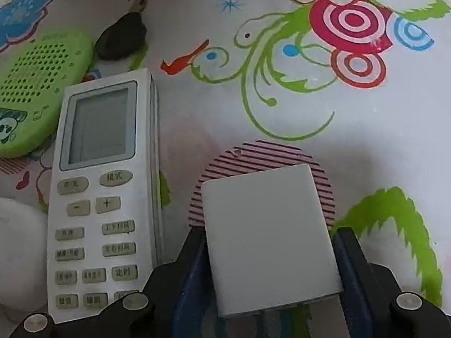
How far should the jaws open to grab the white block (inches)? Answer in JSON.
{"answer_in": 1.5}

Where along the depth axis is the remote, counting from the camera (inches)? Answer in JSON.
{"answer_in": 4.5}

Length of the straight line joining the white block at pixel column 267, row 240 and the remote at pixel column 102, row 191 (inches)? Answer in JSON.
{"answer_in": 2.5}

